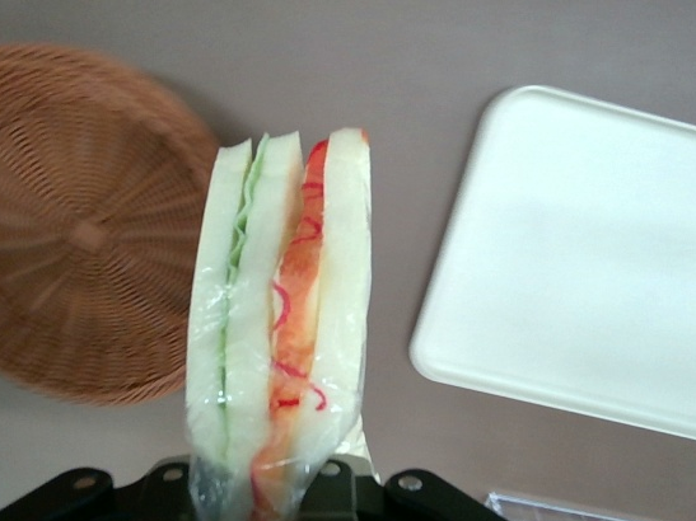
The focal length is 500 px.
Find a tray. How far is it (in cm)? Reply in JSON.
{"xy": [602, 264], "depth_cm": 42.6}
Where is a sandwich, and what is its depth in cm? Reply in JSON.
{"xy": [278, 339], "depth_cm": 13.0}
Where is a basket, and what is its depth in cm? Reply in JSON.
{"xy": [55, 226], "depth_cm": 42.5}
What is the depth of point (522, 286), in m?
0.436
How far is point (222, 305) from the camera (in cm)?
14.0
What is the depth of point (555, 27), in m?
0.368
